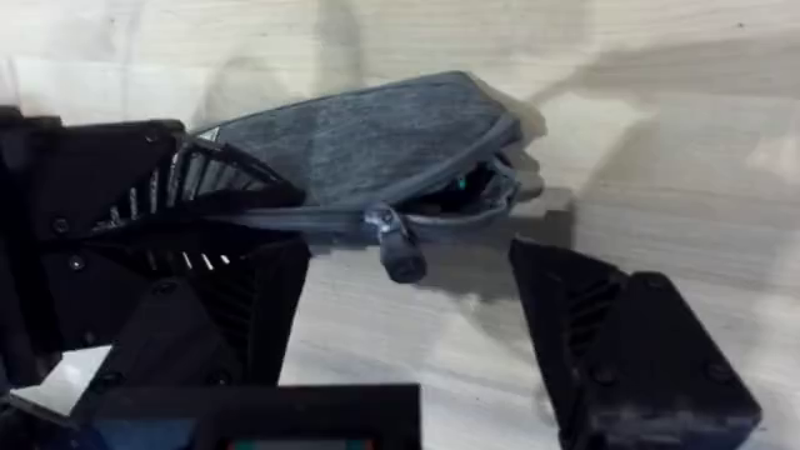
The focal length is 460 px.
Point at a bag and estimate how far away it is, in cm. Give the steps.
Position in the image: (390, 149)
Opposite edges: (224, 219), (507, 161)
Span in pixels = √((507 − 224)² + (219 − 161)²) = 289 px
True span ≈ 13.5 cm
Distance = focal length × true span / span in pixels = 460 × 13.5 / 289 = 21.5 cm
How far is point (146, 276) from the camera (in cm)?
17.9
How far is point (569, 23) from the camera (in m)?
0.229
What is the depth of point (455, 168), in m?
0.186
